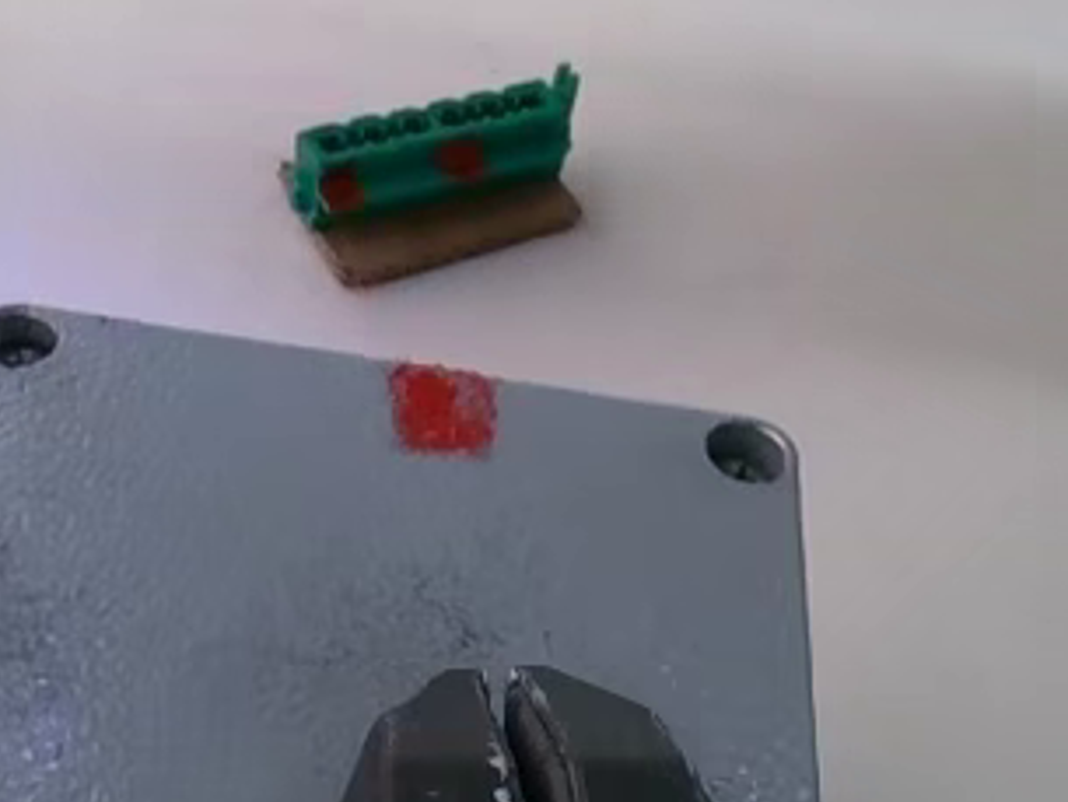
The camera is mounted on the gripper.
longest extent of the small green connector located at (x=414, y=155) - 42 millimeters
